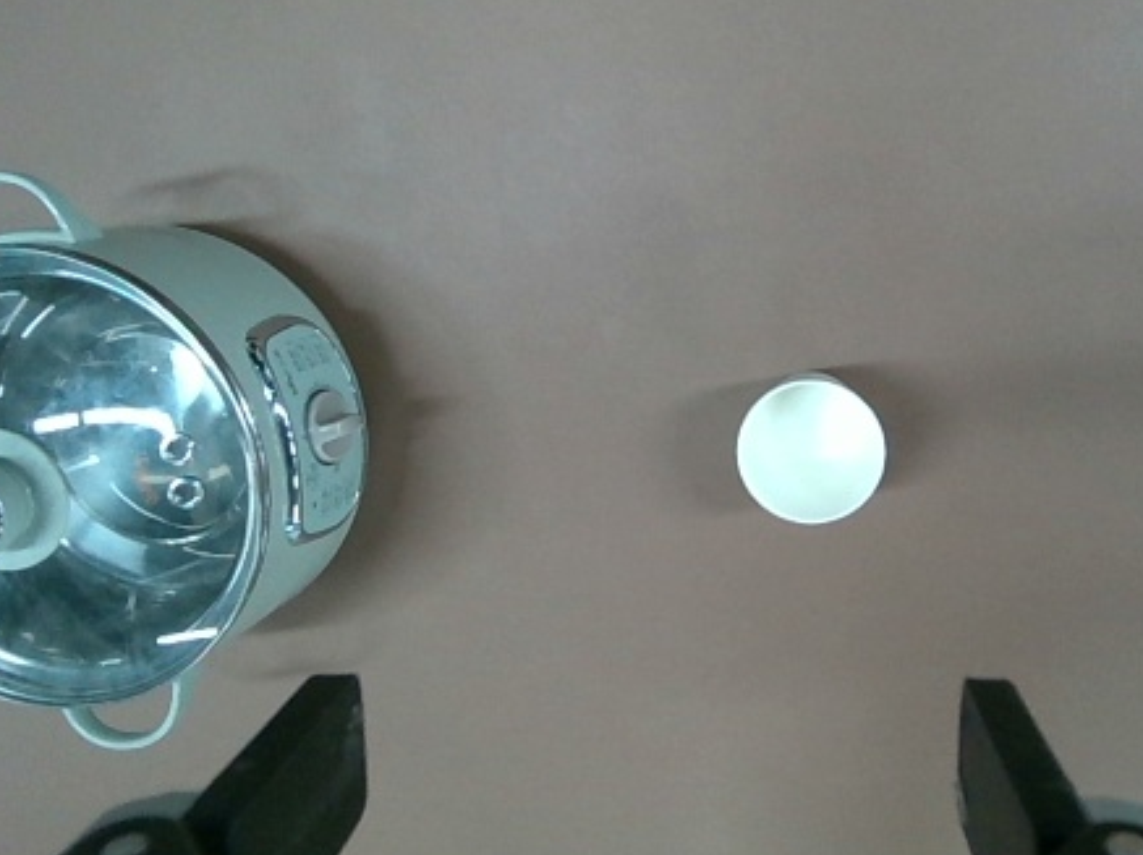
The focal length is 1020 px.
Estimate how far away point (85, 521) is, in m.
0.55
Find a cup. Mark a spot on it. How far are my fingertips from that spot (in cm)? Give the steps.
Where the fingertips would meet: at (661, 734), depth ≈ 16.4 cm
Cup: at (812, 443), depth ≈ 52.4 cm
Forward = object depth - fingertip depth = 52.4 - 16.4 = 36.0 cm
Right of the fingertips ≈ 5.5 cm
Down from the fingertips ≈ -1.5 cm
Total distance = √(forward² + right² + down²) = √(36.0² + 5.5² + (-1.5)²) = 36.4 cm
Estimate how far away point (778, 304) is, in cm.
60.0
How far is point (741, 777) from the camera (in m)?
0.65
